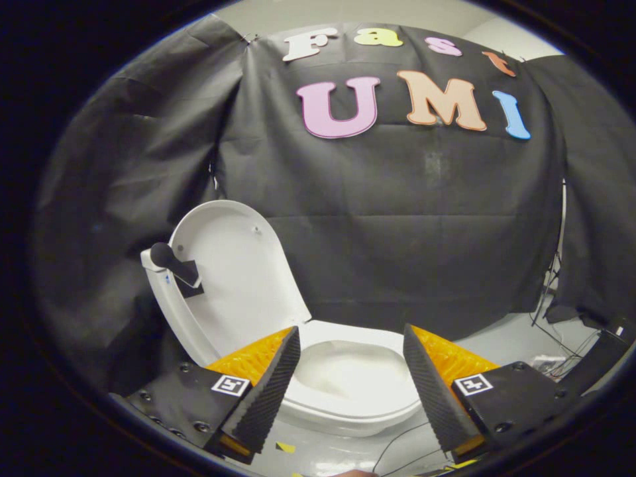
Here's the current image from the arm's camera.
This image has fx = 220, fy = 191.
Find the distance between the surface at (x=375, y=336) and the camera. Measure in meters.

0.430 meters

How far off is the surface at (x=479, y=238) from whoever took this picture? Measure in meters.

0.615 meters

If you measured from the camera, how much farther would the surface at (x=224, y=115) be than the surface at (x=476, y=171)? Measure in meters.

0.126 meters

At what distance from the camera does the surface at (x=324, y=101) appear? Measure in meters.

0.643 meters

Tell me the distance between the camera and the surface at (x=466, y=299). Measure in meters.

0.675 meters

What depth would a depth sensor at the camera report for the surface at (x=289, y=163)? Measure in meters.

0.735 meters

